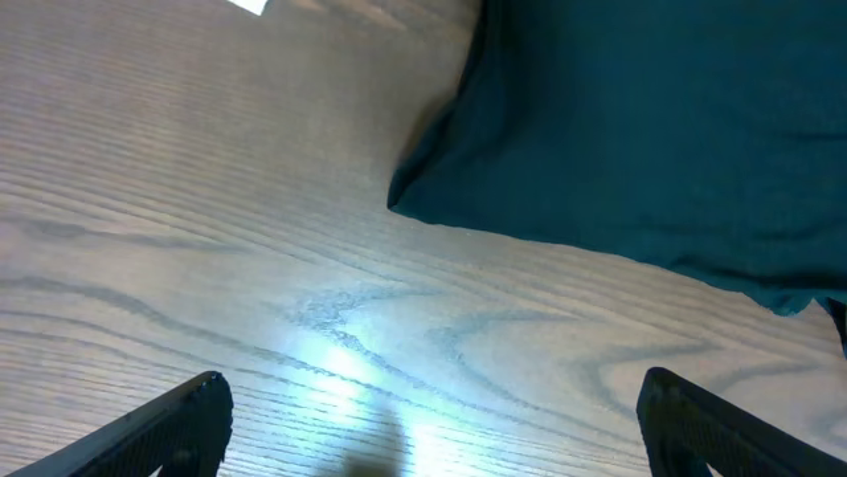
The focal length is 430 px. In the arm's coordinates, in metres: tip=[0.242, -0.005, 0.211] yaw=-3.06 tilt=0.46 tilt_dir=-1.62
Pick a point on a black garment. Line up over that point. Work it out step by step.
Black garment: at (637, 139)
Spot straight below the gripper: (405, 286)
Offset right in the image ≈ 0.170 m
Offset up in the image ≈ 0.109 m
Image right, in the arm's axes = (cos(yaw), sin(yaw)) = (cos(-3.06), sin(-3.06)) = (-0.997, -0.082)
Image up, in the arm's axes = (-sin(yaw), cos(yaw)) = (0.082, -0.997)
Move = offset right × image right + offset up × image up = 0.170 × (-0.997, -0.082) + 0.109 × (0.082, -0.997) = (-0.161, -0.123) m
New position = tip + move = (0.242, -0.005) + (-0.161, -0.123) = (0.081, -0.128) m
Distance to move = √((-0.161)² + (-0.123)²) = 0.203 m
Already lined up (within 0.02 m)? 0.203 ≥ 0.02, so no
